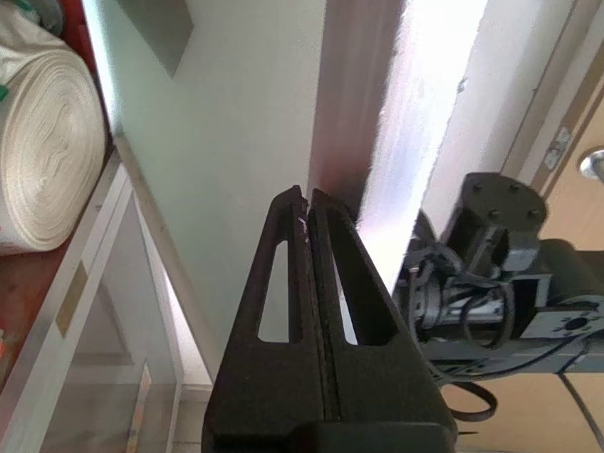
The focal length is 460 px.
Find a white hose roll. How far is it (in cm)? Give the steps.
Pixel: (33, 153)
Edge pixels: (23, 67), (25, 251)
Apparent size = sqrt((25 - 23)^2 + (251 - 67)^2) = 184 px
True size ≈ 21.6 cm
Depth = focal length * true size / apparent size = 460 * 21.6 / 184 = 54.0 cm
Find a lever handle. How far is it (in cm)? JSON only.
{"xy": [600, 160], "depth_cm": 72.0}
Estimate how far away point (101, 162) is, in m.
0.717
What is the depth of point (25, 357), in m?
0.484
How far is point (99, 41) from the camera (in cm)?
64.1
